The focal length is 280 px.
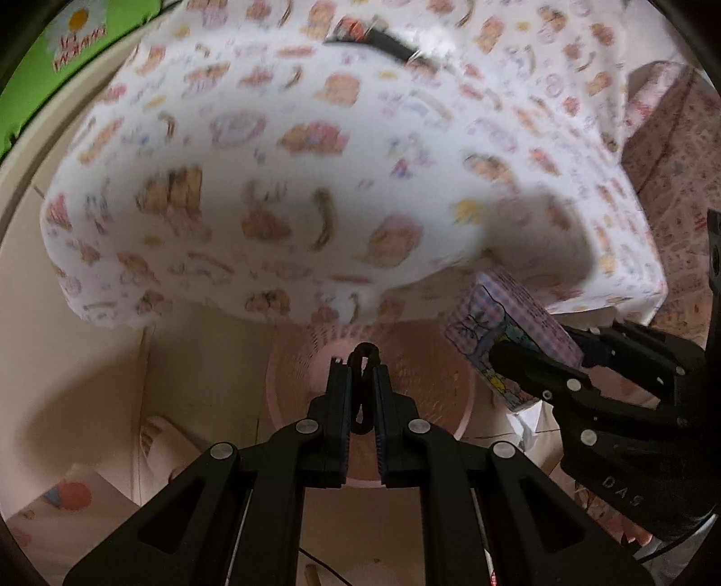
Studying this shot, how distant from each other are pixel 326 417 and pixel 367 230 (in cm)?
7.7

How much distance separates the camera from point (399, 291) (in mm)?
221

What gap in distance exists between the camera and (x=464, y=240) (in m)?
0.121

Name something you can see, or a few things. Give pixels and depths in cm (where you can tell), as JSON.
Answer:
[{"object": "cartoon-print cloth", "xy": [316, 158], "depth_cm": 11.1}, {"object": "hair tie", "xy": [363, 361]}, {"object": "pink slipper", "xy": [158, 446], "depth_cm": 34.0}, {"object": "packet", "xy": [509, 329], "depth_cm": 11.6}, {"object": "pink basket", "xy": [406, 361], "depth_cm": 46.1}]

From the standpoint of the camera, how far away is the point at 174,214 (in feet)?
0.328

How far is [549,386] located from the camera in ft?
0.295

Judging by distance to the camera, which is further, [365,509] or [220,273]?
[365,509]

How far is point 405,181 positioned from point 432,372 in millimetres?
329

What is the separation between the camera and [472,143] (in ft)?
0.454

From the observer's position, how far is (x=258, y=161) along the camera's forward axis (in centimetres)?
10.6

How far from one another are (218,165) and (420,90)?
147 mm

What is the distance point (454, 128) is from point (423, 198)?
0.074 meters

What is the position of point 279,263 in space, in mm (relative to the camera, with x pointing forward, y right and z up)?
(149, -44, 21)

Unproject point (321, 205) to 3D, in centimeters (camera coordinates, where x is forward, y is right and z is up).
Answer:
(10.7, -1.5, 3.9)

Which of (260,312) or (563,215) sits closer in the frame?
(563,215)

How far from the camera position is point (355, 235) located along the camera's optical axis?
12.0 centimetres

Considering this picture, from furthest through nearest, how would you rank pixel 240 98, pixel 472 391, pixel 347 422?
pixel 472 391 → pixel 240 98 → pixel 347 422

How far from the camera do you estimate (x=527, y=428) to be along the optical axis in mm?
492
